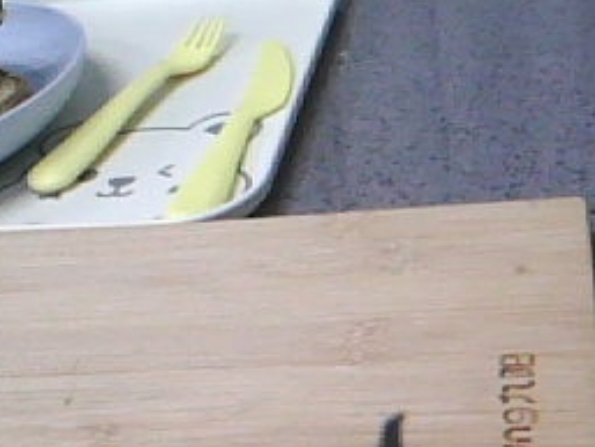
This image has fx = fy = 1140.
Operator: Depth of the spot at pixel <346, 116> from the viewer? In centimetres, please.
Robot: About 51.2 cm
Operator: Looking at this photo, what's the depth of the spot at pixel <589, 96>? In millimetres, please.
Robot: About 492 mm
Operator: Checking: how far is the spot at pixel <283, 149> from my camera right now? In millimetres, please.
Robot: About 495 mm
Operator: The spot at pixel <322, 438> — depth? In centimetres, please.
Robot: About 31.4 cm
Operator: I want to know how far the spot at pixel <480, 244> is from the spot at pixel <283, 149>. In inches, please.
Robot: About 5.5 in
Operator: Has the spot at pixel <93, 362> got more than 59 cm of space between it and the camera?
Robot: No
